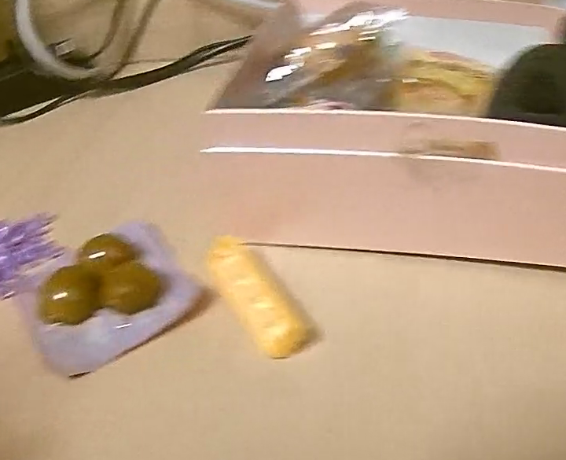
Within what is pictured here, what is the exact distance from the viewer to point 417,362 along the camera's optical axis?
0.213m

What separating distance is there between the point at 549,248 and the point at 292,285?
0.115 metres

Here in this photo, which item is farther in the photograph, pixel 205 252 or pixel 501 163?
pixel 205 252

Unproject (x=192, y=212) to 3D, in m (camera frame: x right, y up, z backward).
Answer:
(-0.046, 0.009, -0.298)

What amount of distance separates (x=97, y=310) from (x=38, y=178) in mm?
140

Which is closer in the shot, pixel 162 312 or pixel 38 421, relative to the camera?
pixel 38 421

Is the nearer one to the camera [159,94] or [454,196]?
[454,196]

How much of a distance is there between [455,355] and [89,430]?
0.463 ft

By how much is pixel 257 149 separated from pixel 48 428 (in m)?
0.138

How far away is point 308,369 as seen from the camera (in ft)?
0.700

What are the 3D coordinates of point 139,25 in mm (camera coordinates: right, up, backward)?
(-115, 173, -457)

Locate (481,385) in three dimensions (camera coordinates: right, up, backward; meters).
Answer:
(0.074, -0.055, -0.202)

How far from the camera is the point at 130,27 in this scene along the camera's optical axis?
45.9cm

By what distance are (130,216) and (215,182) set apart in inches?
2.68

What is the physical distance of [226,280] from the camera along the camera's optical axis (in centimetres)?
24.6

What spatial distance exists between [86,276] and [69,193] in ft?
0.322

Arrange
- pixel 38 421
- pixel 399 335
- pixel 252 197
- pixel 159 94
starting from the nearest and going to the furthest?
1. pixel 38 421
2. pixel 399 335
3. pixel 252 197
4. pixel 159 94

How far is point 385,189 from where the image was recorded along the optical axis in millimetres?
241

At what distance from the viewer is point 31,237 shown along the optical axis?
290 mm

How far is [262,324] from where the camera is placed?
0.738ft

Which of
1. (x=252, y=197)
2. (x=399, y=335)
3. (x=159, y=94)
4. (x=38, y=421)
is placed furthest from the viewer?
(x=159, y=94)

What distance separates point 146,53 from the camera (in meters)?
0.470

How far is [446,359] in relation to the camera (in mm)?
213
